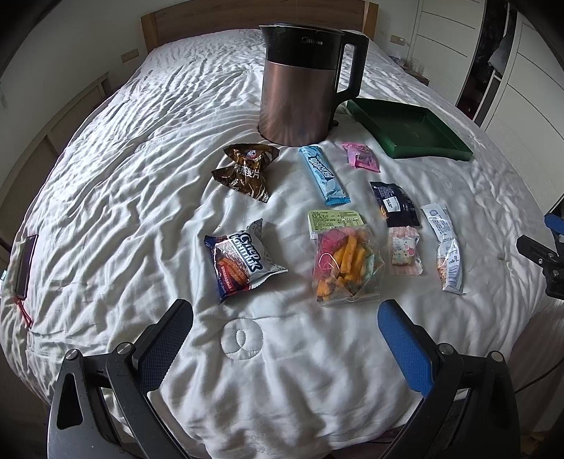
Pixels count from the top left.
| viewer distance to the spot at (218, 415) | 0.152 m |
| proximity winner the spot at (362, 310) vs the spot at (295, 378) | the spot at (295, 378) |
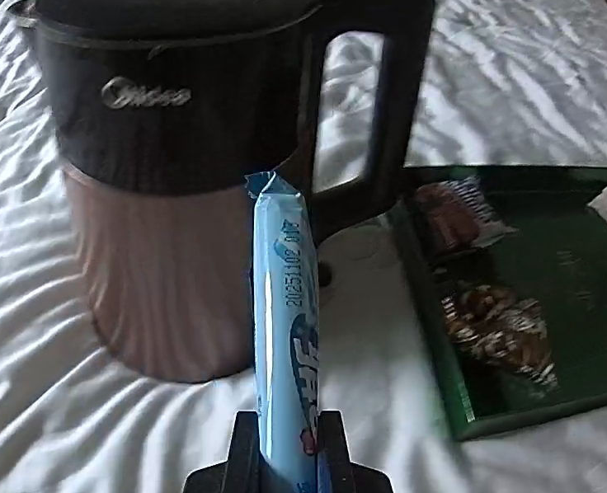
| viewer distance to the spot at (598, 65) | 0.628 m |
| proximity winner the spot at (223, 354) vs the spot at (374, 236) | the spot at (223, 354) |
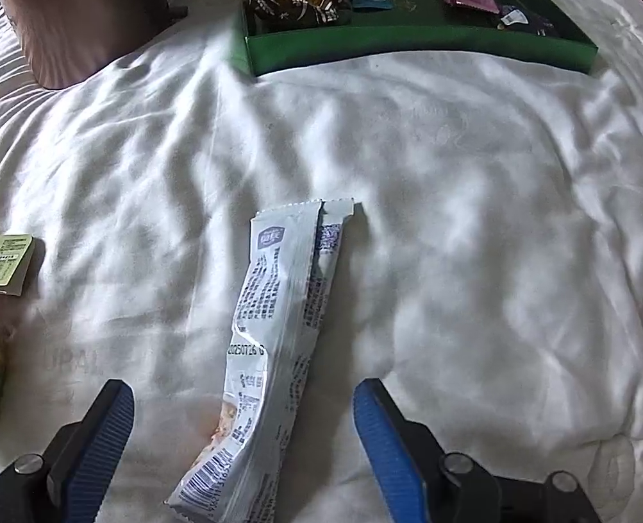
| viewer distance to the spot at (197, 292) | 0.176 m |
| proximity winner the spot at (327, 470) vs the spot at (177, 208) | the spot at (327, 470) |
